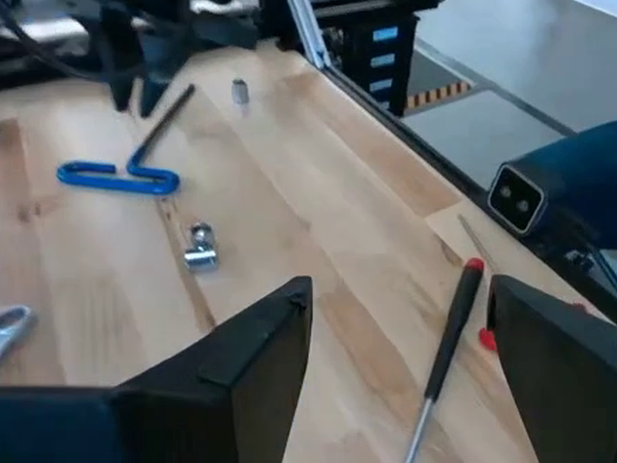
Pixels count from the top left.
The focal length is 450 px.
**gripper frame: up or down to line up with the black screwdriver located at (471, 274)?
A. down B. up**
A

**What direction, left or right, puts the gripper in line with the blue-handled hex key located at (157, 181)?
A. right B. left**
B

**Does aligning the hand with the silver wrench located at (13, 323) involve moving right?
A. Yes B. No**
B

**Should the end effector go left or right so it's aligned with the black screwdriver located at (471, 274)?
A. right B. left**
A

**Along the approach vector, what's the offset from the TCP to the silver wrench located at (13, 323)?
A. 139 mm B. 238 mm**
A

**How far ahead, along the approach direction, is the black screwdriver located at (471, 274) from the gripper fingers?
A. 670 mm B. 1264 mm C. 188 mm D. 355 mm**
C

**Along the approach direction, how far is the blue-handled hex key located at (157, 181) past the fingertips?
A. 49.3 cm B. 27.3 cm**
B

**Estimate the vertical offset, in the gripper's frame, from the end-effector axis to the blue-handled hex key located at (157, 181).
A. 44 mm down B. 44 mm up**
A

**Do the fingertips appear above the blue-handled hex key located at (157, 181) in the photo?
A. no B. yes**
A

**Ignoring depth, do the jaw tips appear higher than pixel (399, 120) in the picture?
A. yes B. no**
B

